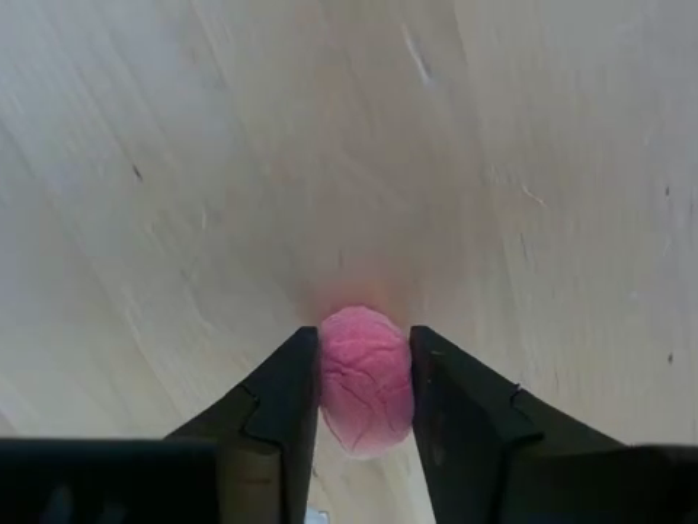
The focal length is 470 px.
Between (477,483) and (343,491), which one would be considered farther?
(343,491)

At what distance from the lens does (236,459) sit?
0.042 meters

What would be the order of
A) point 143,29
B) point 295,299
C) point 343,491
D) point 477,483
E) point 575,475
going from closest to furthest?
point 575,475, point 477,483, point 143,29, point 295,299, point 343,491

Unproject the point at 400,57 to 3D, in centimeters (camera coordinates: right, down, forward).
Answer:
(1.0, -4.0, 9.4)

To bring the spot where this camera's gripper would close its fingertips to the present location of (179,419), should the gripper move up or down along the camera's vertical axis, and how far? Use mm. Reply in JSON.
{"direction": "down", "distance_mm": 24}

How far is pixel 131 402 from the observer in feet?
0.411

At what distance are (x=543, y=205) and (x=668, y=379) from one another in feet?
0.211

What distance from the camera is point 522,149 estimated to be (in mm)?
102

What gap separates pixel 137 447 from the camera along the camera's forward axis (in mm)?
35

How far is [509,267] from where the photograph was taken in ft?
0.373

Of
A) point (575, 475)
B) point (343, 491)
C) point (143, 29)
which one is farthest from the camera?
point (343, 491)

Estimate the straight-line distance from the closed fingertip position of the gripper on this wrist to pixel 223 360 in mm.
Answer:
39

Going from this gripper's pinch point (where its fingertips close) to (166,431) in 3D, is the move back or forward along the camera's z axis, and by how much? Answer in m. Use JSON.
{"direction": "forward", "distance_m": 0.020}

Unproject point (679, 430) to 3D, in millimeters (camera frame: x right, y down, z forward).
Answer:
(93, 47, 136)

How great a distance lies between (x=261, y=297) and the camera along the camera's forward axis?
0.374 ft

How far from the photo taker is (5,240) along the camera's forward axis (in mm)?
105

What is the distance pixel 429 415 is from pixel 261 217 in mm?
55

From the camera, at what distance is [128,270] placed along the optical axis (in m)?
0.109

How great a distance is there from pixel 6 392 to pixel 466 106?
13.8 cm

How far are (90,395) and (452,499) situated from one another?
9.9 cm

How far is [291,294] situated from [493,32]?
70 millimetres

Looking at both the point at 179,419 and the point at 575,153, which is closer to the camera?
the point at 575,153

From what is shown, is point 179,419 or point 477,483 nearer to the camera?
point 477,483

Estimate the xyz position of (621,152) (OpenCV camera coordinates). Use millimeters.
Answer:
(58, -23, 104)

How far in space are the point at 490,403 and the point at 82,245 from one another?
0.308 feet

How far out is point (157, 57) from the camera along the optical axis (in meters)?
0.091

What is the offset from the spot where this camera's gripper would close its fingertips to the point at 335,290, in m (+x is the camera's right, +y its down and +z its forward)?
(-0.007, -0.013, 0.004)
